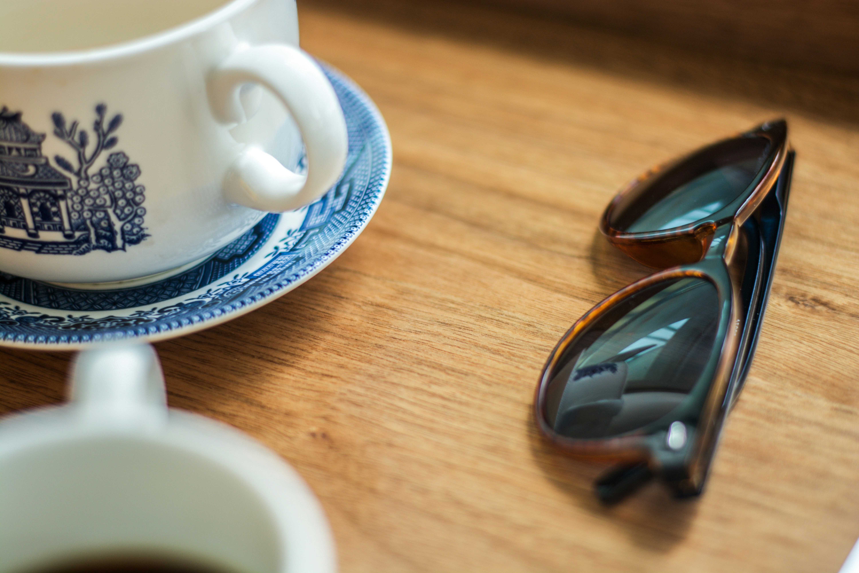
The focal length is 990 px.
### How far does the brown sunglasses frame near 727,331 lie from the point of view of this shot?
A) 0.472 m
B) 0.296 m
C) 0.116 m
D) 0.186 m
B

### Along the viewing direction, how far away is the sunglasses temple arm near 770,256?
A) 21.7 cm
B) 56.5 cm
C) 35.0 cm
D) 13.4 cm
C

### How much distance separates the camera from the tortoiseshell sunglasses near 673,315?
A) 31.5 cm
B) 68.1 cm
A

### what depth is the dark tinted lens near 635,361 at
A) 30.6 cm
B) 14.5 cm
A

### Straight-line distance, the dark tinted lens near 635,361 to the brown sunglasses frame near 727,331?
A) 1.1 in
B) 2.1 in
A

